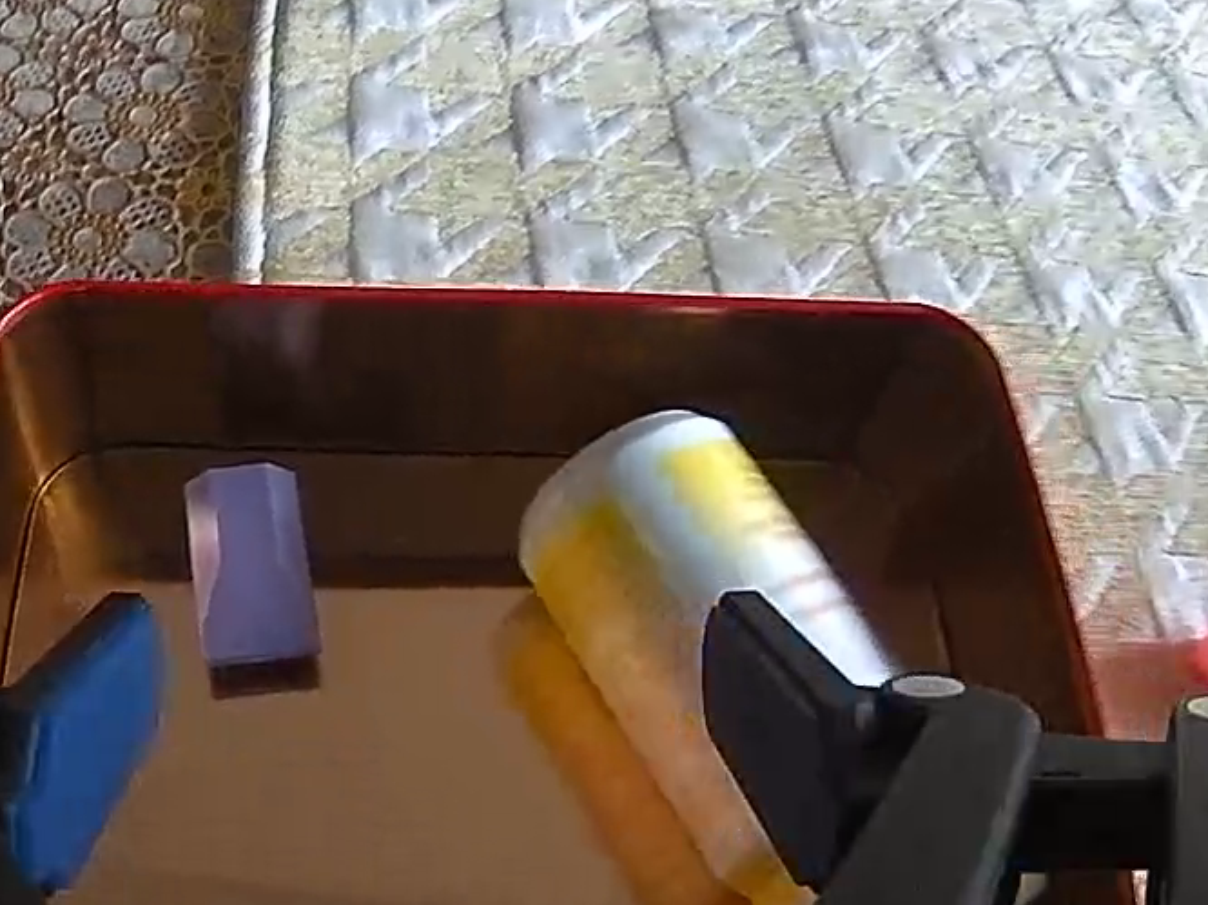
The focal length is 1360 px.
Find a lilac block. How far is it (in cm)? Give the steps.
Pixel: (243, 508)
Opposite edges: (234, 466), (264, 665)
Size in the image = sqrt((264 - 234)^2 + (665 - 466)^2) = 201 px
Physical size: about 3.8 cm
Distance from the camera = focal length * physical size / size in the image = 1360 * 3.8 / 201 = 25.7 cm
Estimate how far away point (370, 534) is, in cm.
26.8
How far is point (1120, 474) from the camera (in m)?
0.290
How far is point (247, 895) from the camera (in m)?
0.222
